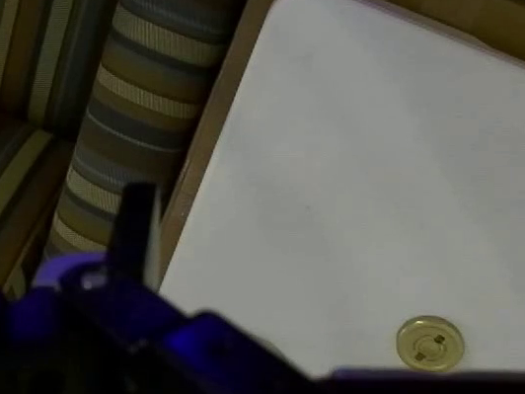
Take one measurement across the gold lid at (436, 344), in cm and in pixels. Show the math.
Real size ≈ 6.6 cm
Opposite edges: (397, 344), (463, 344)
Apparent size = 463 − 397 = 66 px
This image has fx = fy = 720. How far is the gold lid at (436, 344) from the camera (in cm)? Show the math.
Distance from the camera = focal length × real size / apparent size = 720 × 6.6 / 66 = 72.0 cm
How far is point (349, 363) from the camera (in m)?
0.791
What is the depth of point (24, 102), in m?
1.020
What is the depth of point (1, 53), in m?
0.999
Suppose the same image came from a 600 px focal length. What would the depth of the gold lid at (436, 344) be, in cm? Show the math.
Distance from the camera = focal length × real size / apparent size = 600 × 6.6 / 66 = 60.0 cm
